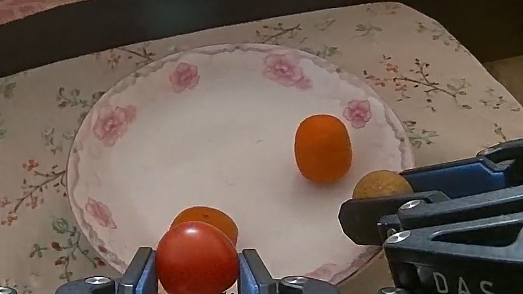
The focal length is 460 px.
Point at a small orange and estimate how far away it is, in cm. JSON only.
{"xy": [322, 143], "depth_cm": 22.5}
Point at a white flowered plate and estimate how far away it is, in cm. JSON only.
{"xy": [201, 127], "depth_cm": 28.2}
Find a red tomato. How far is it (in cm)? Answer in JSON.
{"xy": [197, 264], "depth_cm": 14.0}
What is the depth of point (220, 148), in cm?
27.1
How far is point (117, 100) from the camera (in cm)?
27.3
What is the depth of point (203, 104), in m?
0.29
